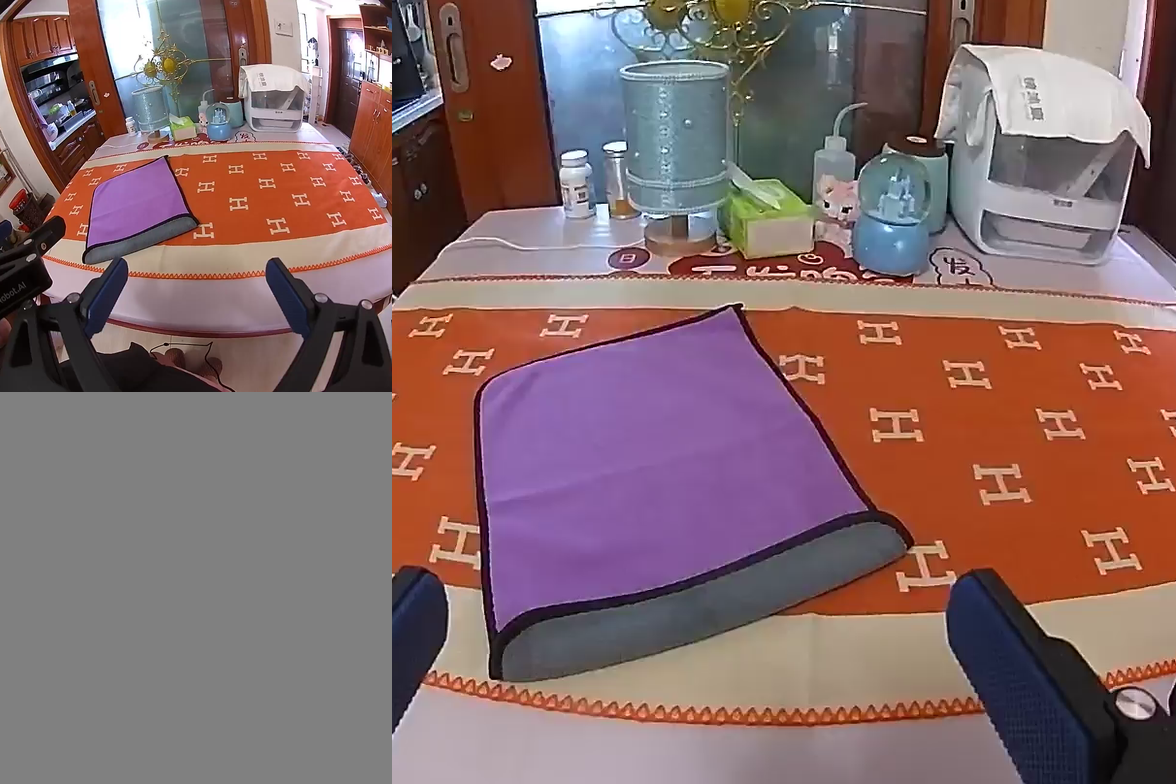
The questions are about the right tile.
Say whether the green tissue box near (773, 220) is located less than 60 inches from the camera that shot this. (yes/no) yes
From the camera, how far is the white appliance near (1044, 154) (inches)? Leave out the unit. 28.9
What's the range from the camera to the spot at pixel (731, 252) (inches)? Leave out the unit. 30.7
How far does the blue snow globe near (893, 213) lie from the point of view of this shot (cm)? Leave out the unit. 71.7
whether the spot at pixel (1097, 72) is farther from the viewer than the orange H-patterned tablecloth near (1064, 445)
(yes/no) yes
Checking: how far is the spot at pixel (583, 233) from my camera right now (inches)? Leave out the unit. 32.3
